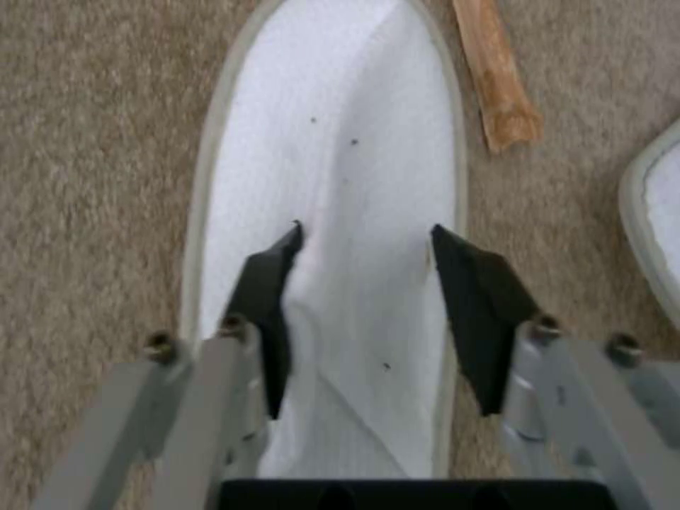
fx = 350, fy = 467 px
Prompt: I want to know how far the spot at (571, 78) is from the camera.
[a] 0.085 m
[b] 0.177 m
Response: [b] 0.177 m

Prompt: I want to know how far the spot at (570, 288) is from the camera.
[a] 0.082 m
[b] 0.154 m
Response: [b] 0.154 m

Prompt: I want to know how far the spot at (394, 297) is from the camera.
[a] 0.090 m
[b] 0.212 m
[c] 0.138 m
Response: [c] 0.138 m

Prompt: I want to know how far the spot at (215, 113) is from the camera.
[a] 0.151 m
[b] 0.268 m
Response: [a] 0.151 m

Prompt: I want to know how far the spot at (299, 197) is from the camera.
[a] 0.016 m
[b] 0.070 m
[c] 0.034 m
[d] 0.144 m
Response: [d] 0.144 m

